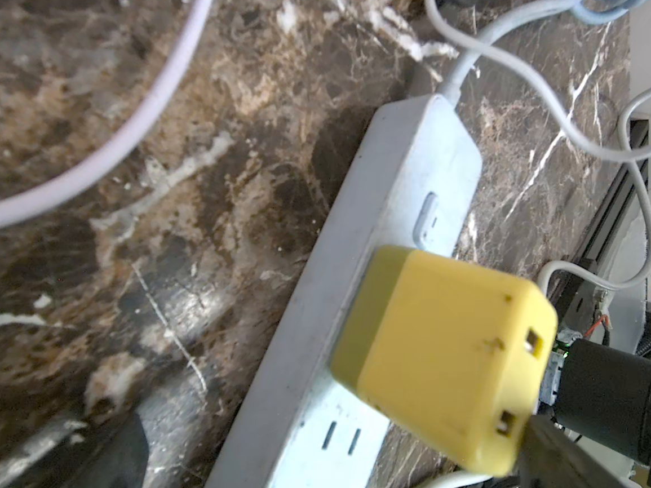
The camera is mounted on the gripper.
fingertip distance (the pale power strip at (410, 177))	0.076 m
